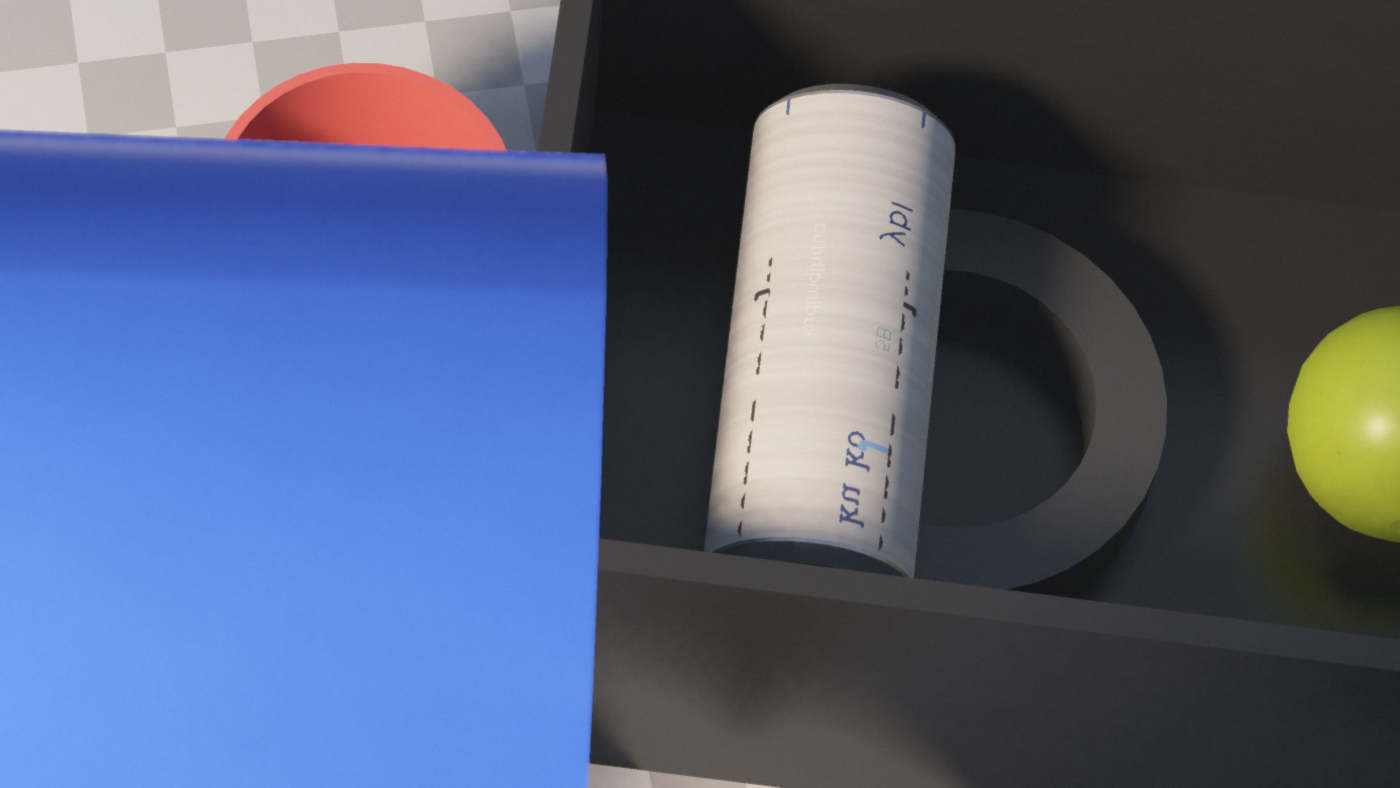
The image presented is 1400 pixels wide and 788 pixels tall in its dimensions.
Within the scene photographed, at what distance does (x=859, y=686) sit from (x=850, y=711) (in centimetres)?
1.6

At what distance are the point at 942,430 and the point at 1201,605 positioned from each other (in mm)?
84

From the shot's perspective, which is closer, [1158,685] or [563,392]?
[563,392]

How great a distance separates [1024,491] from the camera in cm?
117.5

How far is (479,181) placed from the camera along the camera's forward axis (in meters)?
0.54

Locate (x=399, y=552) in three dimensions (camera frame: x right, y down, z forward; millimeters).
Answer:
(-35, 18, 507)

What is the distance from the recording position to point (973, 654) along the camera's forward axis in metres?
1.05

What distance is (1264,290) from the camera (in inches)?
47.52

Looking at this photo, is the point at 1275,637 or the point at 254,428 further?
the point at 1275,637

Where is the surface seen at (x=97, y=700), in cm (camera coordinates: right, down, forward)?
(-6.9, 3.5, 50.7)

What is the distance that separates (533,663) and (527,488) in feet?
0.07

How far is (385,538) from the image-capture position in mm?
507

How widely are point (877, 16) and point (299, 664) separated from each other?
26.57 inches

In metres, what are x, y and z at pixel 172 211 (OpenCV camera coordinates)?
(-0.063, -0.022, 0.528)

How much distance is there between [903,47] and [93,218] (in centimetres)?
66.4

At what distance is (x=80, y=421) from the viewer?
1.665ft

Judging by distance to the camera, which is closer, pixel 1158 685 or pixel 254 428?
pixel 254 428

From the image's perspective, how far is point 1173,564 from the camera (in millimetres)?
1168

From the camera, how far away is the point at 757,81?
119.7cm

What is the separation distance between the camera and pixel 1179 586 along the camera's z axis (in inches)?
45.87
